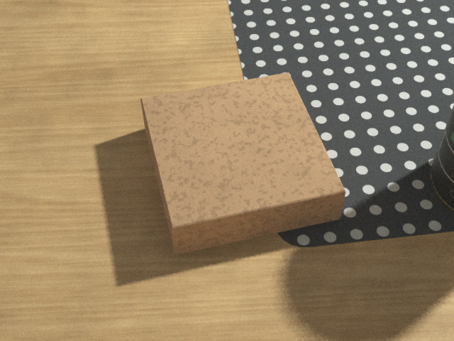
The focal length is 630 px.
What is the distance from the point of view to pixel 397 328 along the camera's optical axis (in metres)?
0.365

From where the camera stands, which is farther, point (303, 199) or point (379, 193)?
point (379, 193)

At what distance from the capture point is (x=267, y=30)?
0.545 meters

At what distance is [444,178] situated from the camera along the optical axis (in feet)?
1.344

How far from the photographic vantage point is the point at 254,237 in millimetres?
405

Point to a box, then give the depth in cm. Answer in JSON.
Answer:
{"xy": [239, 163], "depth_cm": 40.7}

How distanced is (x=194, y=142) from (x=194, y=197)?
0.046 m

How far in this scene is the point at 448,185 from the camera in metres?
0.407

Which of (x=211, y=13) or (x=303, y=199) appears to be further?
(x=211, y=13)

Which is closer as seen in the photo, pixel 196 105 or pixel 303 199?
pixel 303 199

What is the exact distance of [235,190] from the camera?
0.393m

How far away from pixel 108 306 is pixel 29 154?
141 mm

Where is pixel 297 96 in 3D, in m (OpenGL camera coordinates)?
(0.050, 0.052, -0.447)

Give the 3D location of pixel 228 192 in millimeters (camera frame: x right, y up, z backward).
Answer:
(1, -13, -392)

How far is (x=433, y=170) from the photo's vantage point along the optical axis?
0.428 m

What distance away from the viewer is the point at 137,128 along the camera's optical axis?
0.471 metres

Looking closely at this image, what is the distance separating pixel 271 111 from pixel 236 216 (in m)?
0.091

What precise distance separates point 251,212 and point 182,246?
4.8 cm
